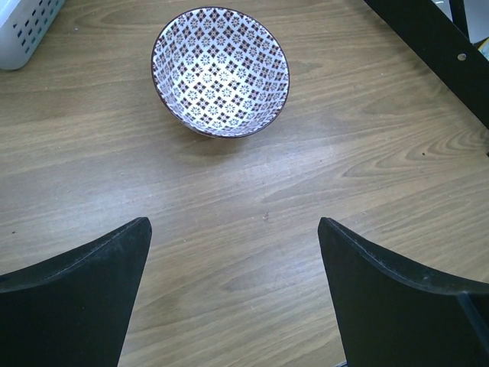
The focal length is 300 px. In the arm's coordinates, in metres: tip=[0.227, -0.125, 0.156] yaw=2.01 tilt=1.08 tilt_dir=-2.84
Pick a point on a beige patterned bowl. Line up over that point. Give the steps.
Beige patterned bowl: at (219, 66)
Going straight down, the gripper lands at: (203, 234)
Gap right in the picture ~ 0.009 m
Gap up in the picture ~ 0.165 m
Picture right, in the arm's axes = (cos(yaw), sin(yaw)) = (cos(2.01), sin(2.01)) = (-0.425, 0.905)
Picture up, in the arm's axes = (-sin(yaw), cos(yaw)) = (-0.905, -0.425)
Move = gap right * picture right + gap up * picture up = 0.009 * (-0.425, 0.905) + 0.165 * (-0.905, -0.425) = (-0.153, -0.062) m
Target = tip + move = (0.227, -0.125) + (-0.153, -0.062) = (0.074, -0.187) m
Length of the move = sqrt((-0.153)**2 + (-0.062)**2) = 0.165 m
Lined up before the move (within 0.02 m)? 0.165 >= 0.02, so no
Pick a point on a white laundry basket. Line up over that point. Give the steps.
White laundry basket: at (26, 19)
Going straight down, the gripper lands at: (203, 234)
Gap right in the picture ~ -0.143 m
Gap up in the picture ~ 0.156 m
Picture right, in the arm's axes = (cos(yaw), sin(yaw)) = (cos(2.01), sin(2.01)) = (-0.425, 0.905)
Picture up, in the arm's axes = (-sin(yaw), cos(yaw)) = (-0.905, -0.425)
Move = gap right * picture right + gap up * picture up = -0.143 * (-0.425, 0.905) + 0.156 * (-0.905, -0.425) = (-0.080, -0.196) m
Target = tip + move = (0.227, -0.125) + (-0.080, -0.196) = (0.147, -0.321) m
Length of the move = sqrt((-0.080)**2 + (-0.196)**2) = 0.212 m
Lined up before the move (within 0.02 m)? 0.212 >= 0.02, so no
